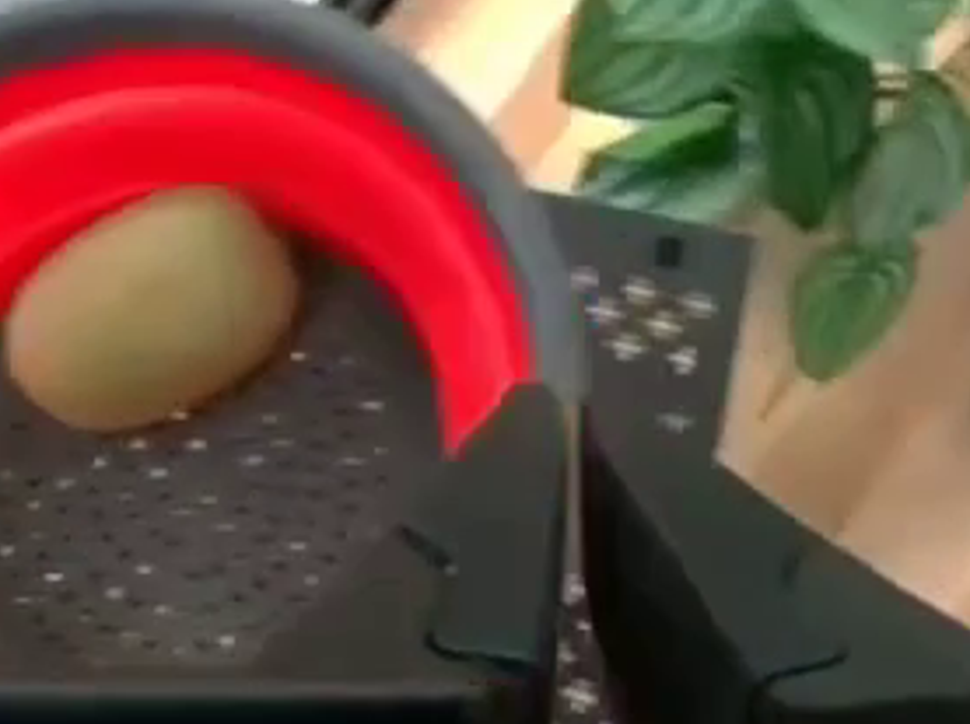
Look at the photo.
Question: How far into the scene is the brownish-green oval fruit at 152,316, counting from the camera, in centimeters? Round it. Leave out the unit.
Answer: 26

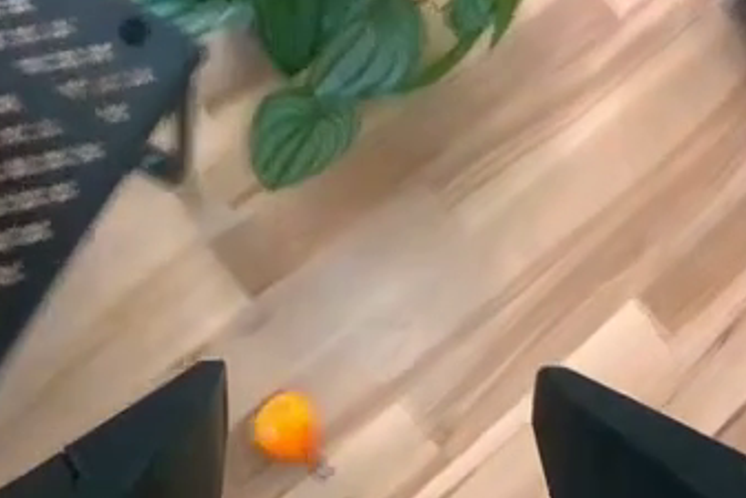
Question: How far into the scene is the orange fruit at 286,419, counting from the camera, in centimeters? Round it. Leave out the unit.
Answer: 35

